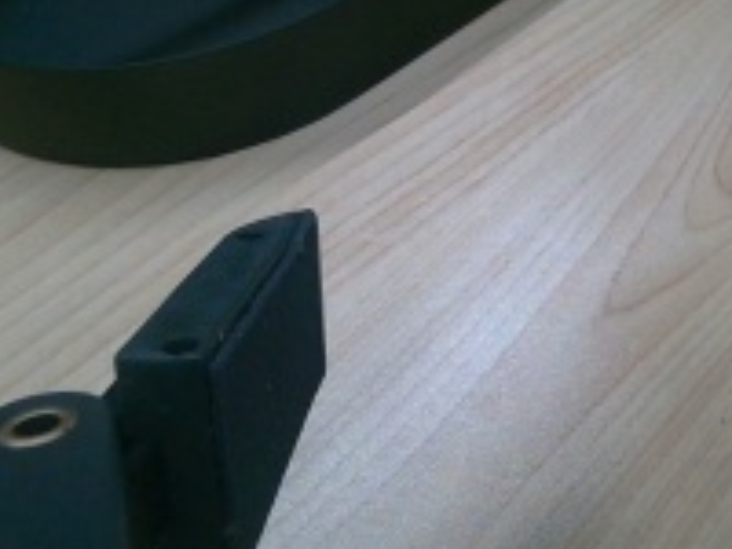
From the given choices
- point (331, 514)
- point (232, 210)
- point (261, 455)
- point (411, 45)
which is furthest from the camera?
point (411, 45)

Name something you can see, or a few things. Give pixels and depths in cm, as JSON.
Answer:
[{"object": "tray", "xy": [162, 104], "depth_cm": 19.2}]

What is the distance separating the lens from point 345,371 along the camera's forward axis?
0.163m

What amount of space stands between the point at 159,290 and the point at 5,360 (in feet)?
0.106

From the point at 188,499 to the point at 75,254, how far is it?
0.132 meters

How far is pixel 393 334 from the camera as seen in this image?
166mm

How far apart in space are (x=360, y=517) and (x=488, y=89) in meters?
0.118

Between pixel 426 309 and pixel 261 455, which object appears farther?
pixel 426 309

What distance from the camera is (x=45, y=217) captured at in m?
0.201

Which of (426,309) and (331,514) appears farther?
(426,309)

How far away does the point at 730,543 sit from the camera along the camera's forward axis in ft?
0.426

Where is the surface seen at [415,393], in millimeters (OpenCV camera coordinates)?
(10, 23, 157)

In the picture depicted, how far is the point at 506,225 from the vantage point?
7.08 inches

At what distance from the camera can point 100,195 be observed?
20.4cm

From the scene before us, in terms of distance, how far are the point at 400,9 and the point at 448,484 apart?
0.125 meters

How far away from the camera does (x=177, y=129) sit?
19.9 cm

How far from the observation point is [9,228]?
0.658 feet

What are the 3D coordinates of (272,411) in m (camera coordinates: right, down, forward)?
(-0.009, 0.014, 0.084)
